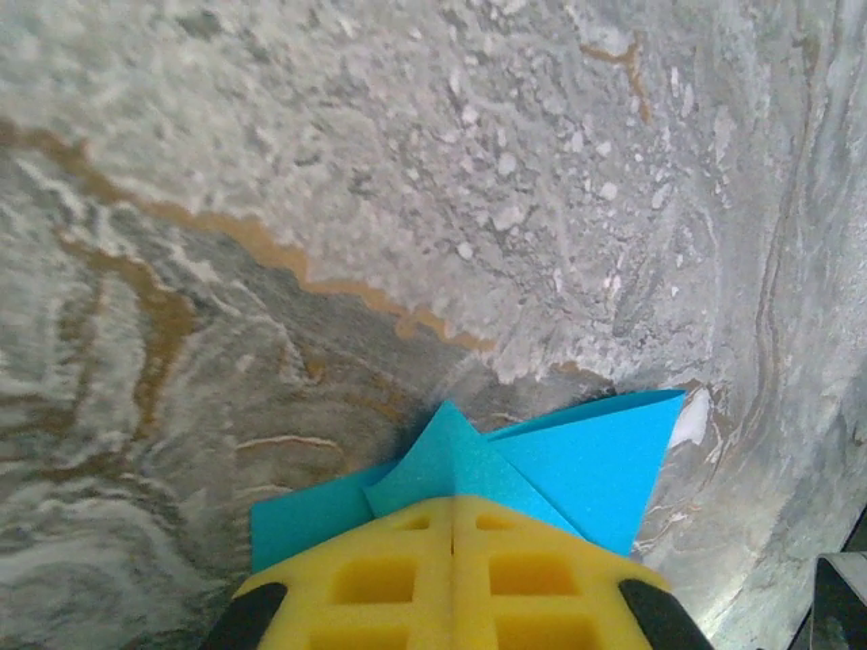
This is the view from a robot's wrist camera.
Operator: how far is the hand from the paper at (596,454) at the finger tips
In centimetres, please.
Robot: 3.7
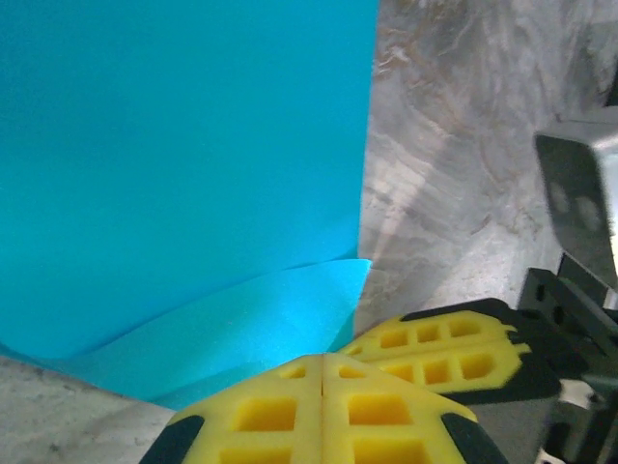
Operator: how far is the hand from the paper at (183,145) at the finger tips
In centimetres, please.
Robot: 6.3
